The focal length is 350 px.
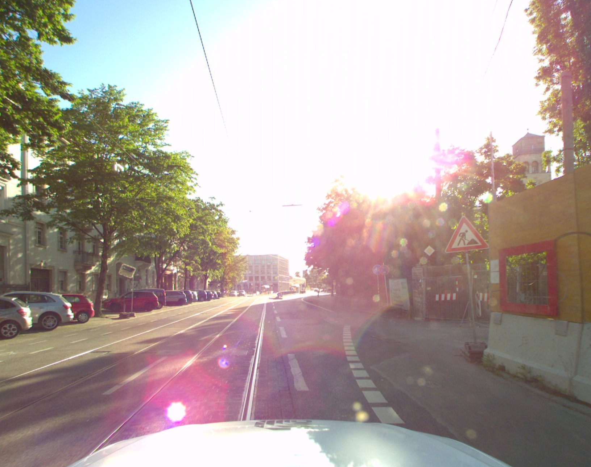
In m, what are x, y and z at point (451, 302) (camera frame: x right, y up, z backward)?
(7.22, -3.22, -16.41)

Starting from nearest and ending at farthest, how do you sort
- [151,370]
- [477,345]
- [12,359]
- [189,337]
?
[151,370] < [477,345] < [12,359] < [189,337]

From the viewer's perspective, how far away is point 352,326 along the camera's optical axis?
13874mm

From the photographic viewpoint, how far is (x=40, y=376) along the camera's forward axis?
19.5ft

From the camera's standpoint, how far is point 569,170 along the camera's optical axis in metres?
5.22

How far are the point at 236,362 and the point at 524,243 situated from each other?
221 inches

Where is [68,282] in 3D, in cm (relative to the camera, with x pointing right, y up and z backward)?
(-1750, -377, -2598)

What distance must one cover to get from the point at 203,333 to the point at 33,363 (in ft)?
18.0

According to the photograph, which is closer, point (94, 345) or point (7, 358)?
point (7, 358)

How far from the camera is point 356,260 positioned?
106 feet

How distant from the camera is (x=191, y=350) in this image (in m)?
8.36

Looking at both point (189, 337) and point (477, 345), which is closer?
point (477, 345)

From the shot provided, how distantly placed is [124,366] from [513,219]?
7.73 m

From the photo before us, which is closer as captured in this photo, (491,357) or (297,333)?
(491,357)

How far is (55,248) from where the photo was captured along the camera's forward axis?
24765mm

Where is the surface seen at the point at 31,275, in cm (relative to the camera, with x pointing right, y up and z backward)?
(-1751, -275, -2231)

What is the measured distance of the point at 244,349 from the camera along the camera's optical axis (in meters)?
8.59

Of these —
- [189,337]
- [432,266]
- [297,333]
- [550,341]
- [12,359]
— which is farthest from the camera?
[432,266]

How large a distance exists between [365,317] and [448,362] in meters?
11.8

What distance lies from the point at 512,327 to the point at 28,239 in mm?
26273

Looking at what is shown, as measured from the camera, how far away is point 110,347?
9074mm

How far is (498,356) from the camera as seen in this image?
20.2ft

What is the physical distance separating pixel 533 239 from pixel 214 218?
3354 centimetres
